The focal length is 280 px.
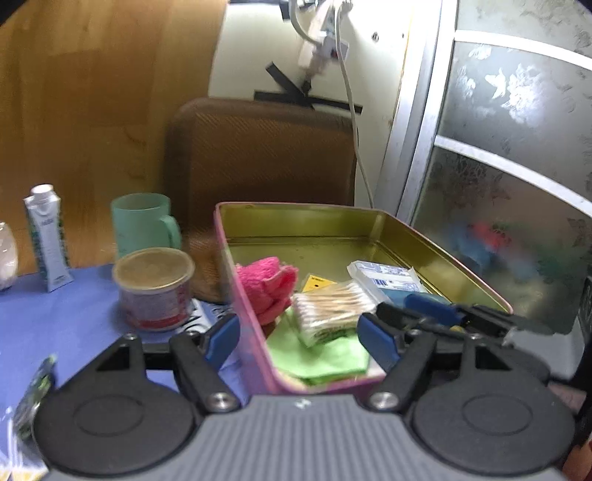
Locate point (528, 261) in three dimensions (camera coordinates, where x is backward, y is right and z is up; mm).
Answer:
(-395, 429, -16)

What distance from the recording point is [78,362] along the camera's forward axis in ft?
0.571

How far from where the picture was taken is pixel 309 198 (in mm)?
508

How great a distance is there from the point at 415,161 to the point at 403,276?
0.332 metres

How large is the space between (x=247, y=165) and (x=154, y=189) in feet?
0.506

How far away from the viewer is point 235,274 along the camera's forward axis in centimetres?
22.7

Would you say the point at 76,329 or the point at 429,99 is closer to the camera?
the point at 76,329

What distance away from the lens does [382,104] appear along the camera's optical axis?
20.84 inches

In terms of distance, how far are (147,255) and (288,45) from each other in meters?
0.394

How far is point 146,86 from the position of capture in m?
0.294

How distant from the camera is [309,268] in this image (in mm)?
400

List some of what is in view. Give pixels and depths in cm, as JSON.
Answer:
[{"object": "pink cloth", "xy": [268, 284], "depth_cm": 24.3}]

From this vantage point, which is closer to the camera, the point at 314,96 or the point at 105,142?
the point at 105,142

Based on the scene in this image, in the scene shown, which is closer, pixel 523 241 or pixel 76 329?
pixel 76 329

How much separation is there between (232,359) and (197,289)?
115mm

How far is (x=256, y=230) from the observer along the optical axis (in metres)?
0.424

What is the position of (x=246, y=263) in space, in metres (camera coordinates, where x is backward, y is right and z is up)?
(-0.373, -0.078, -0.015)

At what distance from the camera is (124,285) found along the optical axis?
0.217 m
